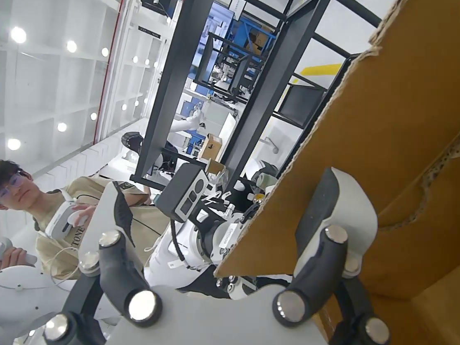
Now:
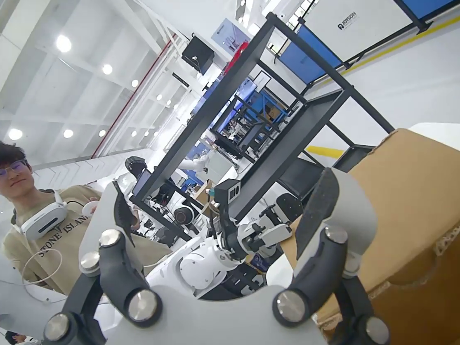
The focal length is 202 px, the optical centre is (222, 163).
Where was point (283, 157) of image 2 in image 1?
[273, 89]
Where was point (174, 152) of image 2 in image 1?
[155, 121]
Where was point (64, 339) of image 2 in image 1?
on the gripper
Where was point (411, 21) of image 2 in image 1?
out of view
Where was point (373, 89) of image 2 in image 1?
out of view
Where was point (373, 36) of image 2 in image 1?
out of view
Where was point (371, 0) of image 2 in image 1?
out of view
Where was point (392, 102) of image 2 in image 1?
out of view
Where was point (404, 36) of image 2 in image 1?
out of view
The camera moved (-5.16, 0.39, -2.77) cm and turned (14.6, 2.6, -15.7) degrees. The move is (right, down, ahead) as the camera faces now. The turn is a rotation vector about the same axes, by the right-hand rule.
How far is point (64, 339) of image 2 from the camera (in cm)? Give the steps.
Match in image 1: it moves with the camera, so can't triangulate
Depth ~ 6.2 cm
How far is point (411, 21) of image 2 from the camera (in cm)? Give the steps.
Match in image 1: out of view, so can't triangulate
Depth ~ 185.8 cm
